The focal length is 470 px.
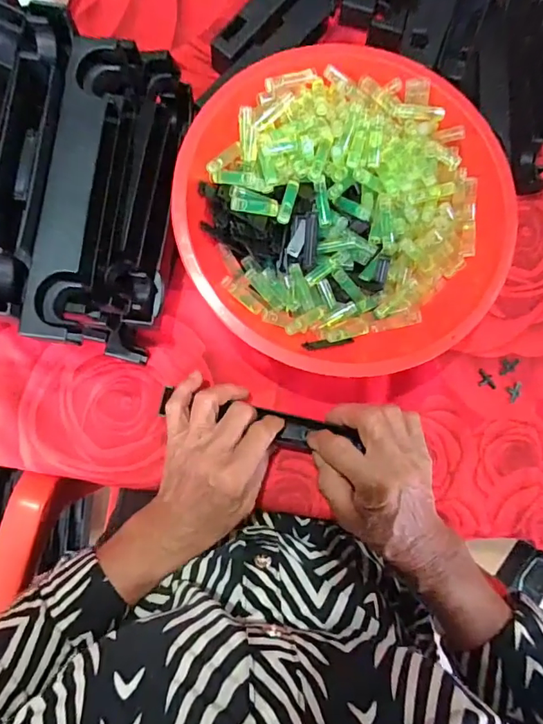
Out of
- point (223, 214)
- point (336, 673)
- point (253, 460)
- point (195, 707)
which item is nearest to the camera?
point (195, 707)

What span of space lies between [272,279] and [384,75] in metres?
0.182

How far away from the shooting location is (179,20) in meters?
0.437

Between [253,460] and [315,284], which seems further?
[315,284]

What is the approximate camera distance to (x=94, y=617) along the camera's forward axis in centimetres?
31.4

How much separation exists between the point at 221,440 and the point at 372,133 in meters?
0.263

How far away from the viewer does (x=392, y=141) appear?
369 mm

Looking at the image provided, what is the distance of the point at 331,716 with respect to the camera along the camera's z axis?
0.211 m

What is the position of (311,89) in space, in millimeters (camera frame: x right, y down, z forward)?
(31, -215, 371)

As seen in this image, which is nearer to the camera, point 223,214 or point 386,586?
point 223,214

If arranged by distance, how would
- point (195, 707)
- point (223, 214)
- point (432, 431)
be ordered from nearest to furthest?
1. point (195, 707)
2. point (223, 214)
3. point (432, 431)

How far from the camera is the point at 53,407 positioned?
0.386 m

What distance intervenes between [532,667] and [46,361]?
0.426m

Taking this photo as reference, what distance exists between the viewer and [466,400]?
409 millimetres

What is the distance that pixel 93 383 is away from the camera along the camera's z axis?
1.284 ft

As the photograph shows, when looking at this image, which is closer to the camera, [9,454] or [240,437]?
[240,437]

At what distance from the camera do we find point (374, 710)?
21.7 cm

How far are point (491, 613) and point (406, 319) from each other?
224 mm

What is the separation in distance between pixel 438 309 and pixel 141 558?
0.289 meters

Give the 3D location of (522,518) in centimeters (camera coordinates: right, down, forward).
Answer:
(21.8, 13.6, 40.9)

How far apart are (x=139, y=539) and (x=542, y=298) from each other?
1.314 ft

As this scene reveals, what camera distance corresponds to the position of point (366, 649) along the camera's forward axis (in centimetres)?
25.7

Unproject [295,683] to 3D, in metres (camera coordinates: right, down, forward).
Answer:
(0.011, 0.152, 0.222)
